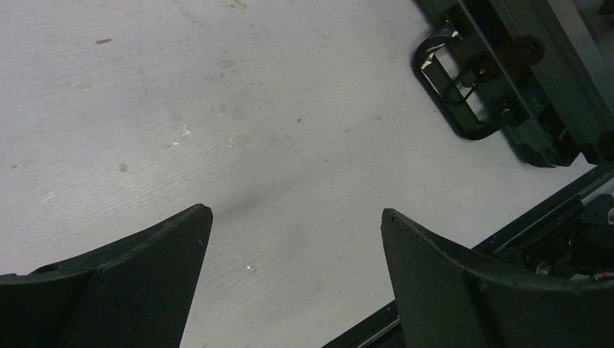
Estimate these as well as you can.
Query: the depth at the spot at (376, 112) in cm?
Result: 35.1 centimetres
Query: From this vantage point, how far off is the spot at (41, 142) in cm?
Result: 25.0 centimetres
Query: Which lies at the greater depth: the spot at (345, 186) or the spot at (174, 169)?
Result: the spot at (345, 186)
